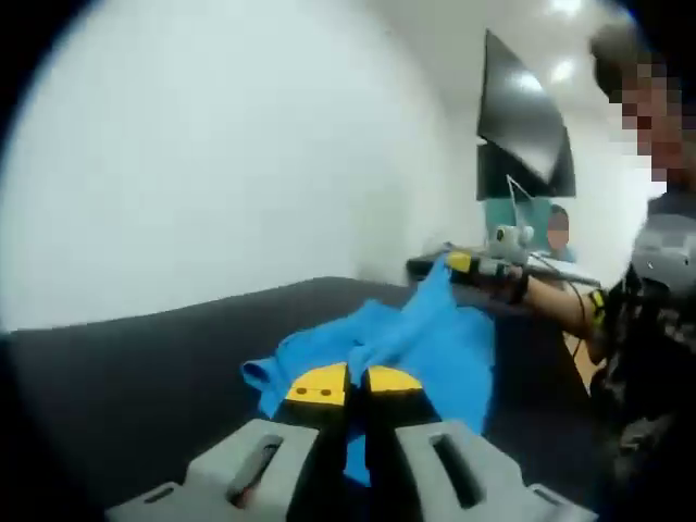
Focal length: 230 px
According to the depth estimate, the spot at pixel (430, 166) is 1489 mm from the camera.
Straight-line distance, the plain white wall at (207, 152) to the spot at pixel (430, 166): 1467 mm.
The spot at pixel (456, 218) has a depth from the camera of 2052 mm.
